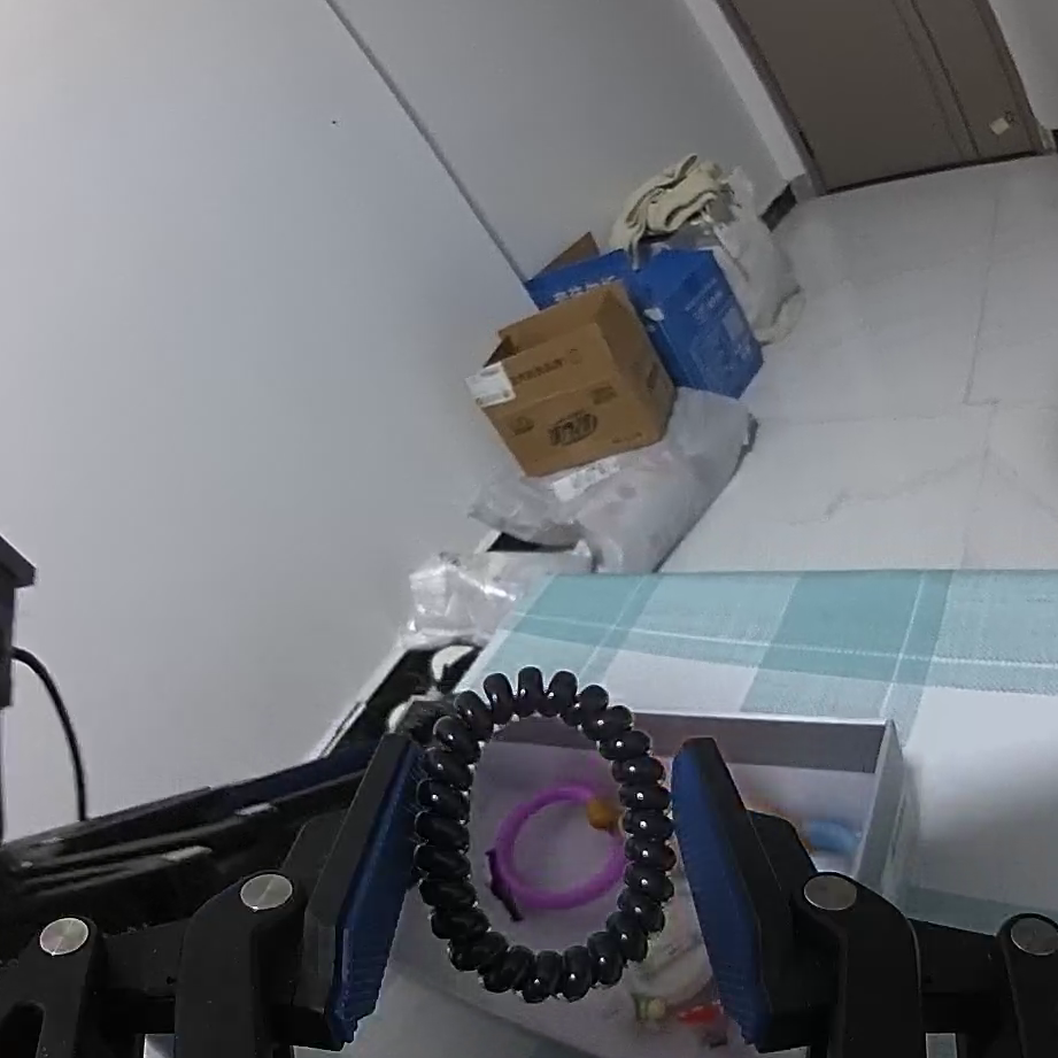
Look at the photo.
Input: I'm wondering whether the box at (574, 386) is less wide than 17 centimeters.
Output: nope
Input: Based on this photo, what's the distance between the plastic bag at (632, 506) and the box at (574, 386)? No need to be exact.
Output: approximately 21 centimeters
